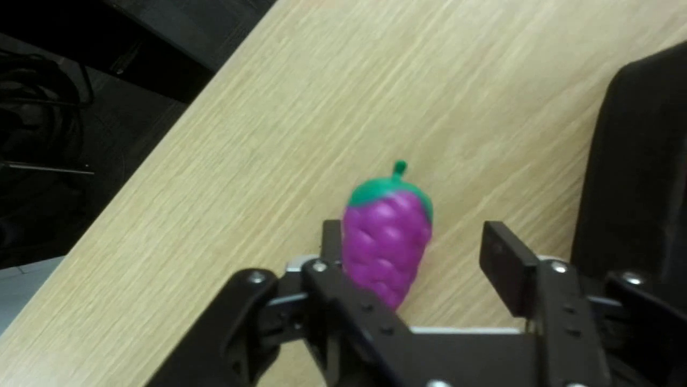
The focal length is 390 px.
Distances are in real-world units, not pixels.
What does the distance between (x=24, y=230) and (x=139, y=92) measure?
44.4cm

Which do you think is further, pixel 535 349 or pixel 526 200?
pixel 526 200

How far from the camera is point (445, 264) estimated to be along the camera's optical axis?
0.708 feet

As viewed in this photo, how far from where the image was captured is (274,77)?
0.220 m

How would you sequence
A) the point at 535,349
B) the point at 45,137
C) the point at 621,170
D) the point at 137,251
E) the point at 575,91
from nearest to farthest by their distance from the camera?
the point at 535,349 → the point at 621,170 → the point at 575,91 → the point at 137,251 → the point at 45,137

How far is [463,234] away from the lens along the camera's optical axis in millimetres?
214

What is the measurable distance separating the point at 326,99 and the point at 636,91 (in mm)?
150

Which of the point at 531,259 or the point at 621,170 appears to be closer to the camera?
the point at 531,259

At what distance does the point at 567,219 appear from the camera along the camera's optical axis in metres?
0.208

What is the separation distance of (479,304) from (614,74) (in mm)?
139

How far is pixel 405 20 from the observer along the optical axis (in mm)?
212

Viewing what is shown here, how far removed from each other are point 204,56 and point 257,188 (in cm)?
90.4

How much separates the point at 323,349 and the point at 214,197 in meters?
0.140

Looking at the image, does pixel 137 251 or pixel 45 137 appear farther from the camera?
pixel 45 137

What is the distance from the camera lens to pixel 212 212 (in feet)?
0.746

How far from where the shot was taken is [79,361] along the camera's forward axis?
23.9 centimetres

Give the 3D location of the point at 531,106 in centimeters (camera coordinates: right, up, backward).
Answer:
(9.9, 4.7, -20.8)

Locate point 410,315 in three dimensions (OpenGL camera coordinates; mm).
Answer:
(37, -67, -219)

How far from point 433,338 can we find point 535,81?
6.73 inches

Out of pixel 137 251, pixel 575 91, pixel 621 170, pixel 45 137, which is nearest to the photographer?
pixel 621 170

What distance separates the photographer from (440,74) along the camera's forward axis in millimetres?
211

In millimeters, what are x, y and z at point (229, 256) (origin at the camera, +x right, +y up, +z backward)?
(-66, -35, -228)

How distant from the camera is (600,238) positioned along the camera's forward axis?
186mm
